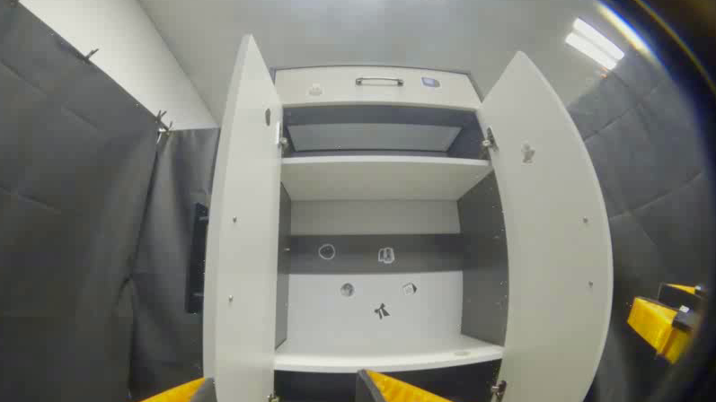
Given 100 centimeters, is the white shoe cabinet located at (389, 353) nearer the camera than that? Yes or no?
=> yes
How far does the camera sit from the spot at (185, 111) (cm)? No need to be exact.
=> roughly 211 centimeters
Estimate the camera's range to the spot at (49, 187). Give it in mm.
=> roughly 553 millimeters
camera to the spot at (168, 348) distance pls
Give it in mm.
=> roughly 828 millimeters
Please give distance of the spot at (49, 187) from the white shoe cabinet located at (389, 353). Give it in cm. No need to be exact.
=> roughly 120 centimeters
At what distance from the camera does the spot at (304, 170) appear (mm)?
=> roughly 656 millimeters
